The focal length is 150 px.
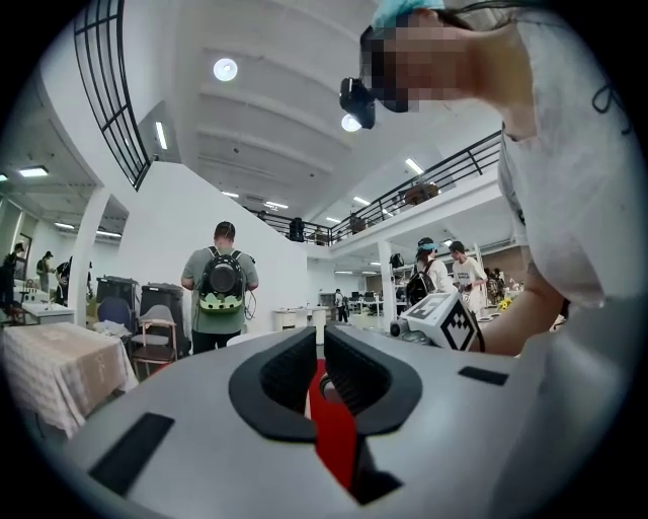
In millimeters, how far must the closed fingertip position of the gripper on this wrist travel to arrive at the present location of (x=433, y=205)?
3448

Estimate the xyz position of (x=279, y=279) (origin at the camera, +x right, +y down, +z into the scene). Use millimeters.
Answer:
(-847, 441, 2915)

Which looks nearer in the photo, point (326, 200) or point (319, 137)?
point (319, 137)

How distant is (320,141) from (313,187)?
6.310 feet

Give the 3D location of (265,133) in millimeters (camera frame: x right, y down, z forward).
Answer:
(-1663, -3590, 3570)

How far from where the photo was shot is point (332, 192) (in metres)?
5.847

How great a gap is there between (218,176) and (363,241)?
231.39 inches

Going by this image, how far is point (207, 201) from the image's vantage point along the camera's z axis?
8.093 ft

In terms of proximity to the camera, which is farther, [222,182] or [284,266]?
[222,182]

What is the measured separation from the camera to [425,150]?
3.634m

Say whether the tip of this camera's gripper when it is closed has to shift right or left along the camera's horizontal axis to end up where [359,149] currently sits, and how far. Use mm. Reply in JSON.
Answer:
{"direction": "right", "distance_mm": 1126}

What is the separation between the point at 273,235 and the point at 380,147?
404.8 cm

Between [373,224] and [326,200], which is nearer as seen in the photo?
[373,224]

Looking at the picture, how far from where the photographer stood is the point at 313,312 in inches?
112.02

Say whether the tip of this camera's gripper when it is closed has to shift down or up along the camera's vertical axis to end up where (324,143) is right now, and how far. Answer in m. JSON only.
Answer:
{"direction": "up", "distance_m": 3.521}

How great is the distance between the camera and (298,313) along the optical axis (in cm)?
271.2

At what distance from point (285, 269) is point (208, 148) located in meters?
4.807

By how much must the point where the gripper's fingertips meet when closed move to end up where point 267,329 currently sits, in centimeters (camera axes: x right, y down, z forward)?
(-96.2, 121.1, 229.7)

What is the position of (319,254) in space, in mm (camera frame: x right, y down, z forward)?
(-124, -64, 5116)

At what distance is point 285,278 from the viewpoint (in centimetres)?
300.6

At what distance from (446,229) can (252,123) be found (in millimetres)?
5737

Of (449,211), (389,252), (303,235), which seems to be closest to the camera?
(449,211)

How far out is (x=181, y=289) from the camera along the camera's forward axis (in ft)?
5.853

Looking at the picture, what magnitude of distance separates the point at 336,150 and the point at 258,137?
2.431 meters

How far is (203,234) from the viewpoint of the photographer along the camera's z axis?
2333 millimetres

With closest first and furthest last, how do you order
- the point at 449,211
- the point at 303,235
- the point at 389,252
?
the point at 449,211 → the point at 389,252 → the point at 303,235

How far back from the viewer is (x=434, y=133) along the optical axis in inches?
118.30
